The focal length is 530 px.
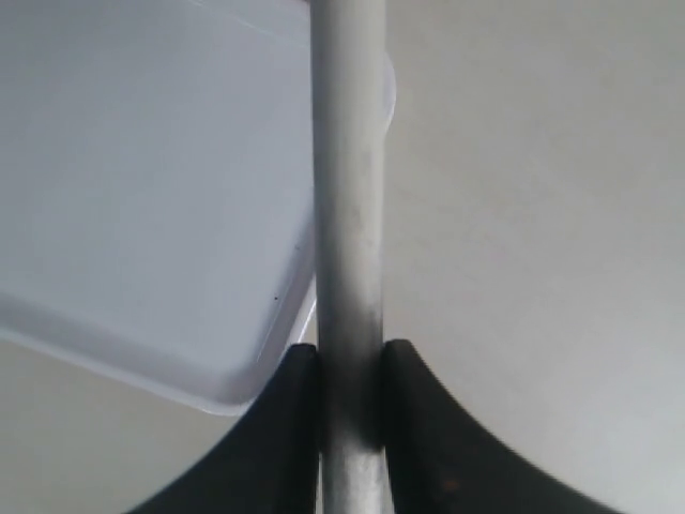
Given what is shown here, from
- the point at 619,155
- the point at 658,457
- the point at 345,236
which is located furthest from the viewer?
the point at 658,457

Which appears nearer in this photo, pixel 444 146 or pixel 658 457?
pixel 444 146

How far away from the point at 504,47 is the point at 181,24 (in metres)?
0.143

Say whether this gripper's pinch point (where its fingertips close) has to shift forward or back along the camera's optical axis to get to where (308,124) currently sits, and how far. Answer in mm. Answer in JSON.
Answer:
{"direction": "forward", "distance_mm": 123}

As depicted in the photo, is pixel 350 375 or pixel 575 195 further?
pixel 575 195

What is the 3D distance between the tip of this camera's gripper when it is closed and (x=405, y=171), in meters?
0.146

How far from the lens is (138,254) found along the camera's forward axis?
261 mm

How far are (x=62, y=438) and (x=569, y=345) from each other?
27.0cm

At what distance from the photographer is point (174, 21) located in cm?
23.4

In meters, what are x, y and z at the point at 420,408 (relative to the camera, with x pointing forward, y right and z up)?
(0.087, 0.013, -0.028)

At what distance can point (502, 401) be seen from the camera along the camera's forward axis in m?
0.275

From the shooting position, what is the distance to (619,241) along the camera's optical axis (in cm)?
25.3

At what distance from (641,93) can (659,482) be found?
203 millimetres

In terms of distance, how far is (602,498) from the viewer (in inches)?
11.26

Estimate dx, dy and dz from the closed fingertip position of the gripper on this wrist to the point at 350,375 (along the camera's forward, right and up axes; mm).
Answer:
(-17, 0, 6)

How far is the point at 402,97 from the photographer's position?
241 millimetres

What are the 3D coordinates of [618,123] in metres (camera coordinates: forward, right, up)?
(0.241, 0.125, 0.051)

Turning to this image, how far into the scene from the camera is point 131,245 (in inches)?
10.22

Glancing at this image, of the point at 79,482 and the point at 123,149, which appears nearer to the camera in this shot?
the point at 123,149

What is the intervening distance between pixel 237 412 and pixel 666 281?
0.224 meters

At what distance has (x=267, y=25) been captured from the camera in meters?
0.232

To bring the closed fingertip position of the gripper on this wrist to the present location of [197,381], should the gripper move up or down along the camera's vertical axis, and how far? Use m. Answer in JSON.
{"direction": "down", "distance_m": 0.042}

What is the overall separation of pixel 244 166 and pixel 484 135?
11.2cm

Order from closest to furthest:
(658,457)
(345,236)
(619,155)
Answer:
(345,236) → (619,155) → (658,457)

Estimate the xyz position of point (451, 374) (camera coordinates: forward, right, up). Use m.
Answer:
(0.272, 0.057, -0.071)

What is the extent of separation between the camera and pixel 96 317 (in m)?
0.269

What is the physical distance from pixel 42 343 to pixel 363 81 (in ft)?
0.830
